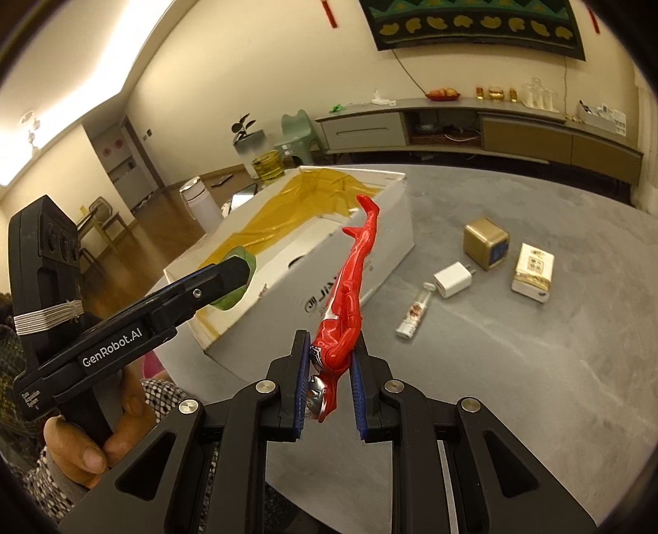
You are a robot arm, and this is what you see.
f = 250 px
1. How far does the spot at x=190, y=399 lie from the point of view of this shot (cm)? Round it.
7cm
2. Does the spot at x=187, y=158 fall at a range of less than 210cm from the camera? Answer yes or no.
No
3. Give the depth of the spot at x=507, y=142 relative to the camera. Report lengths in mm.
1004mm
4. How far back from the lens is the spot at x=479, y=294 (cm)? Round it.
28cm
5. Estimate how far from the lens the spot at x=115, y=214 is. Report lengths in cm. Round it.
296cm
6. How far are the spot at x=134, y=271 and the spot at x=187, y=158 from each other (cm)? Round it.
224cm
